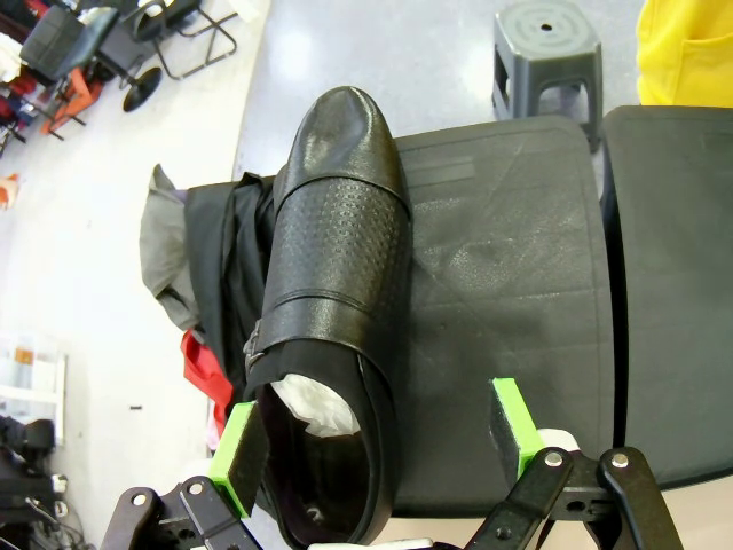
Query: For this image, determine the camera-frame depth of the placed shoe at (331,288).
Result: 19 cm.
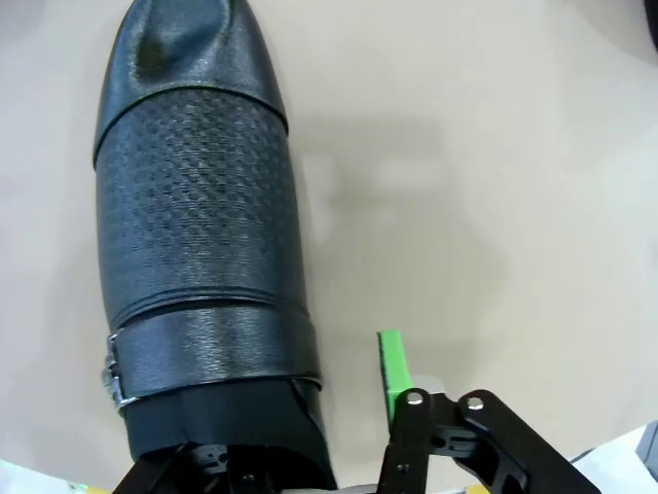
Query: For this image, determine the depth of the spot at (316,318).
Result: 19 cm.
